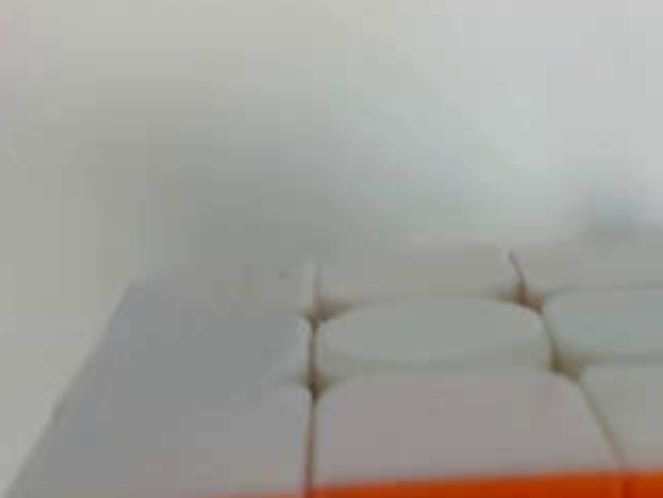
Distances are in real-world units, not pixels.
A straight line from point (211, 134) to point (616, 411) would be 32.2 centimeters long.
For point (616, 411) versus point (11, 349), closer to the camera is point (616, 411).
The image puts point (468, 126) at a depth of 47.3 centimeters.
